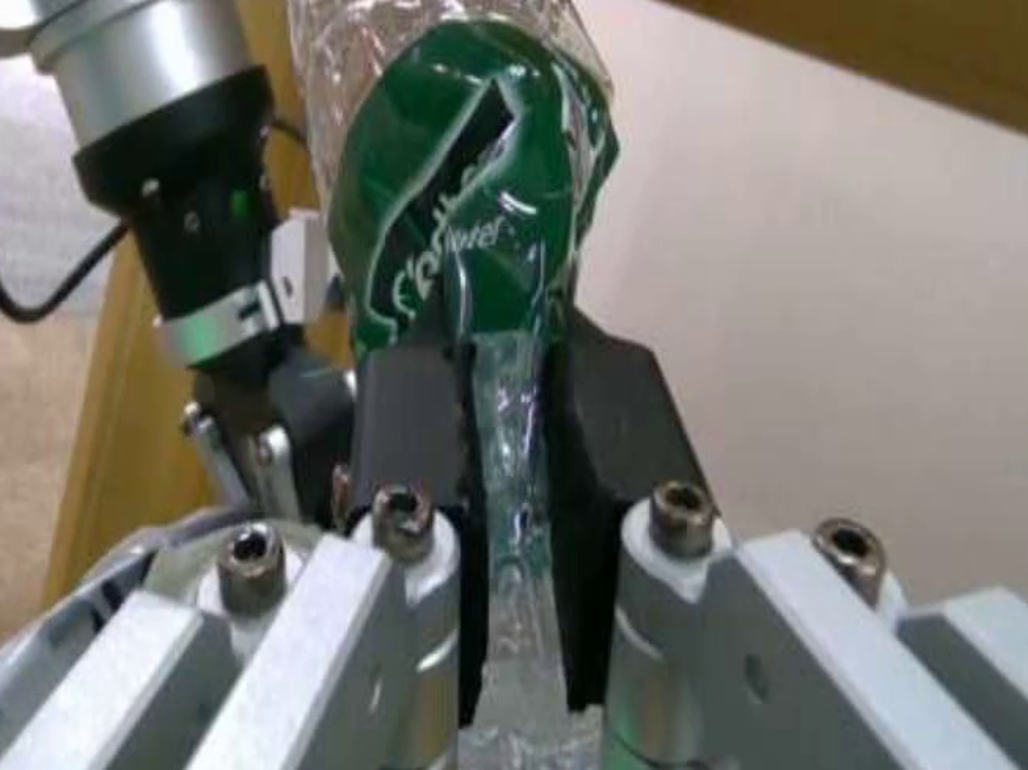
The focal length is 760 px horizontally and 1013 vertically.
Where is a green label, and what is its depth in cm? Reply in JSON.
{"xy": [483, 145], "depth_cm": 11.2}
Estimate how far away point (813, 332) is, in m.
0.742
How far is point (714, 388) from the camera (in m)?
0.803
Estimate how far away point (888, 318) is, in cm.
70.1
